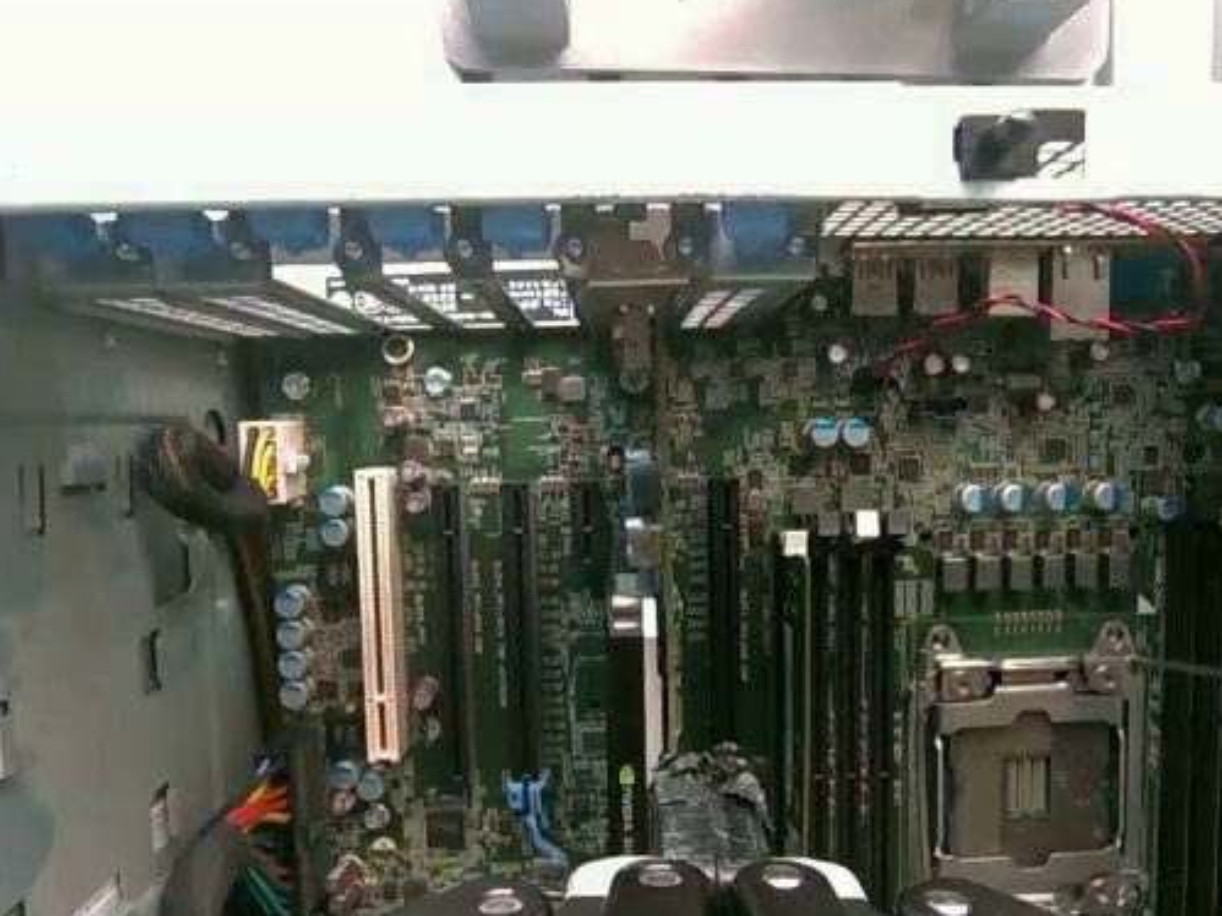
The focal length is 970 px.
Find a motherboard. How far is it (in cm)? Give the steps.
Location: (819, 562)
Edges: (274, 575), (1165, 597)
Size in the image = √((1165 - 274)² + (597 - 575)²) = 891 px
Real size ≈ 27.5 cm
Depth = focal length × real size / size in the image = 970 × 27.5 / 891 = 29.9 cm
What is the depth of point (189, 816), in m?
0.248
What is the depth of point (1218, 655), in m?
0.301
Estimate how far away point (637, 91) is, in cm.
13.7
